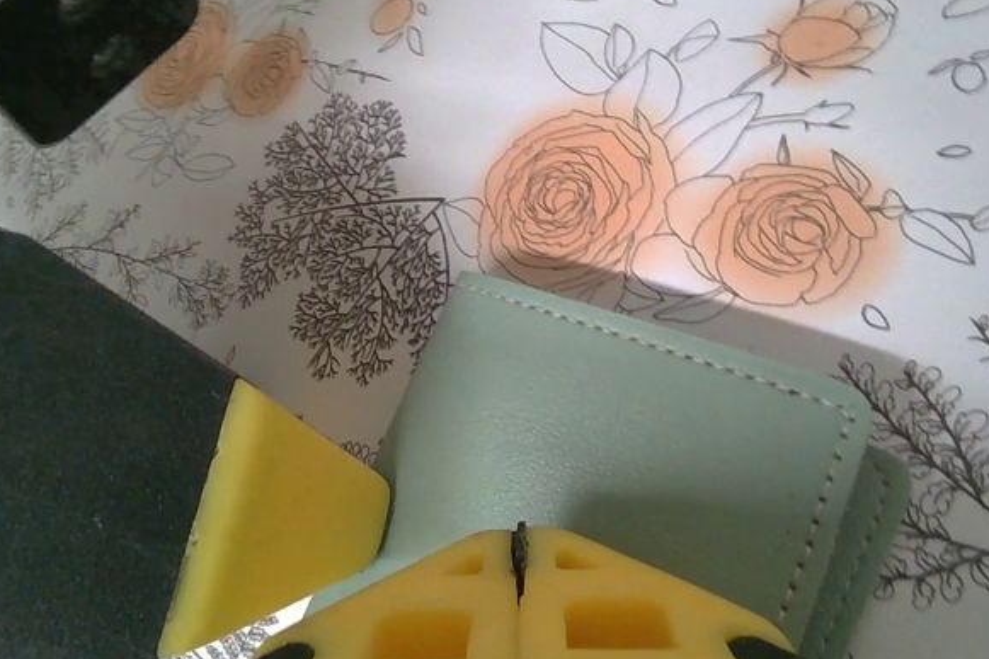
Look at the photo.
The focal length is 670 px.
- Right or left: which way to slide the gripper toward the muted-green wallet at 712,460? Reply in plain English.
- Horizontally, the muted-green wallet at 712,460 is offset from the gripper to the right.
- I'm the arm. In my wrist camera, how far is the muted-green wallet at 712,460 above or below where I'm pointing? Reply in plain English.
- To bring the jaws onto the muted-green wallet at 712,460 vertically in the wrist view, the gripper should travel 13 millimetres up.
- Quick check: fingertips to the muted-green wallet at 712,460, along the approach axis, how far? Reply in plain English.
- The muted-green wallet at 712,460 lies ahead of the gripper tips, along the gripper axis, by 7 millimetres.
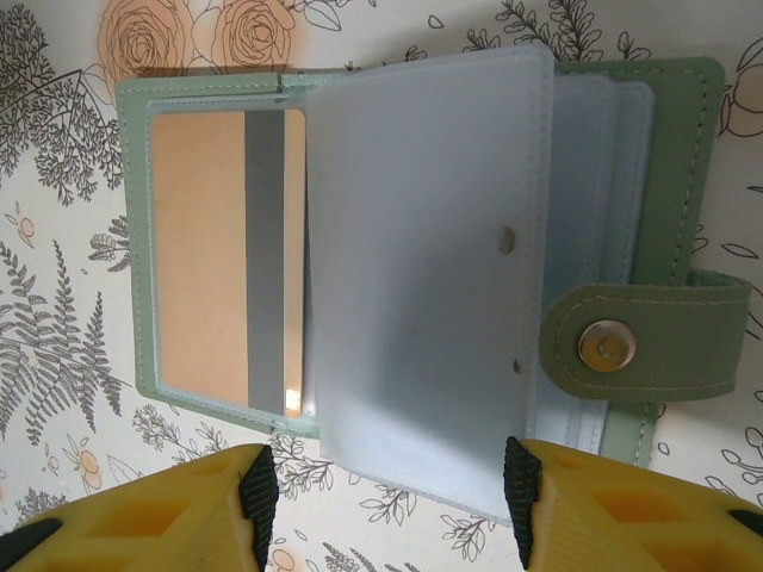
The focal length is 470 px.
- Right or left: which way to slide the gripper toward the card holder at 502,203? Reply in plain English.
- Horizontally, the card holder at 502,203 is offset from the gripper to the right.
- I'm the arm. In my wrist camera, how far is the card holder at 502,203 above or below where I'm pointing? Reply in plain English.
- To bring the jaws onto the card holder at 502,203 vertically in the wrist view, the gripper should travel 51 millimetres up.
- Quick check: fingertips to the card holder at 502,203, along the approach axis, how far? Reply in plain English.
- The card holder at 502,203 lies ahead of the gripper tips, along the gripper axis, by 9 millimetres.
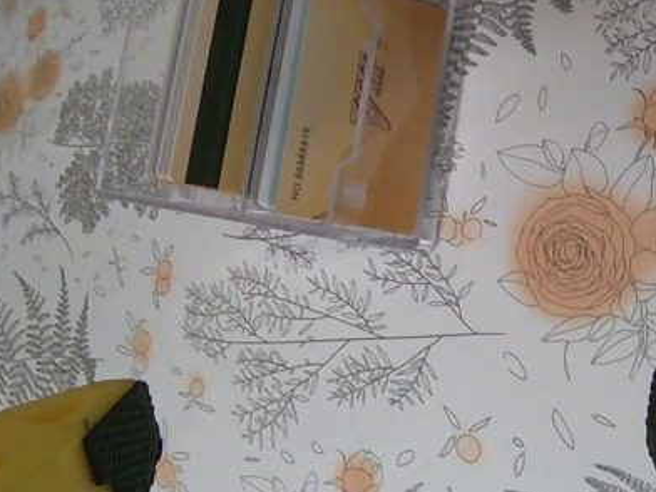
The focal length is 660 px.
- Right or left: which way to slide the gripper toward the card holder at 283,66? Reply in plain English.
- Horizontally, the card holder at 283,66 is offset from the gripper to the left.
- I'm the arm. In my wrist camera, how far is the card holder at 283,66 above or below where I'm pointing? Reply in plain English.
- To bring the jaws onto the card holder at 283,66 vertically in the wrist view, the gripper should travel 4 millimetres up.
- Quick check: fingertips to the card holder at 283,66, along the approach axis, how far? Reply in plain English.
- The card holder at 283,66 lies ahead of the gripper tips, along the gripper axis, by 150 millimetres.
